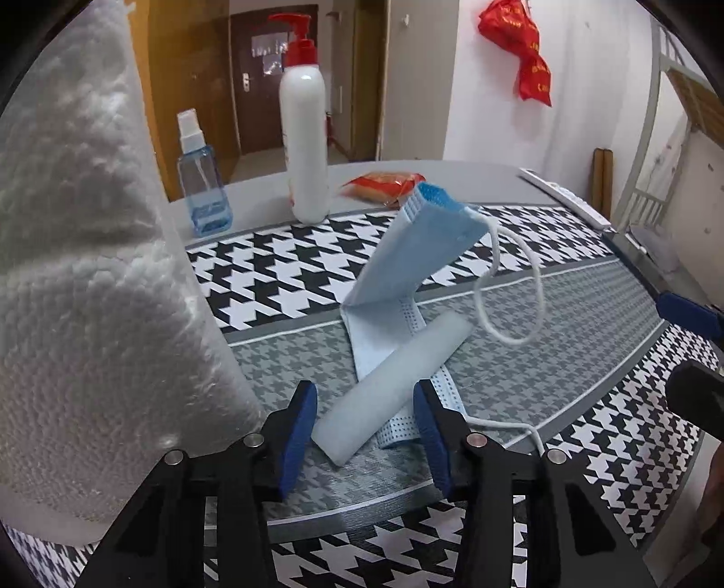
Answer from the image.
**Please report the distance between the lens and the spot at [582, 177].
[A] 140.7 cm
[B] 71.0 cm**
A

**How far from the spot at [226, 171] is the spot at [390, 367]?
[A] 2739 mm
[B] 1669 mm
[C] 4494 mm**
A

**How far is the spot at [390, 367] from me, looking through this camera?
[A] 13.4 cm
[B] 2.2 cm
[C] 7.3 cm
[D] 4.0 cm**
A

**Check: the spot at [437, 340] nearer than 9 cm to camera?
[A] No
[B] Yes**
A

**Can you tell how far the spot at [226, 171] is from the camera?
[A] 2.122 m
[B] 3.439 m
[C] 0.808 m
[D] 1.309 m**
A

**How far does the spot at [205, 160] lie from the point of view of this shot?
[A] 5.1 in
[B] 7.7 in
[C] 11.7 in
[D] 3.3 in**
B

